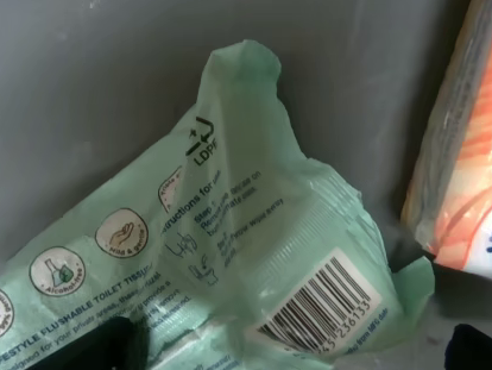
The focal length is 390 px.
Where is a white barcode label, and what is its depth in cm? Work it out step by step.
Location: (332, 303)
Endpoints: (289, 347), (361, 274)
Size in the image = √((361 − 289)² + (347 − 274)²) = 103 px
Physical size ≈ 2.3 cm
Distance = focal length × physical size ÷ size in the image = 390 × 2.3 ÷ 103 = 8.7 cm
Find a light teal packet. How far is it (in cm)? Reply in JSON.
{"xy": [221, 246], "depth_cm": 8.6}
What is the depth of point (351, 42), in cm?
9.7
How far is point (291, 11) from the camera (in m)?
0.098
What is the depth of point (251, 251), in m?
0.084
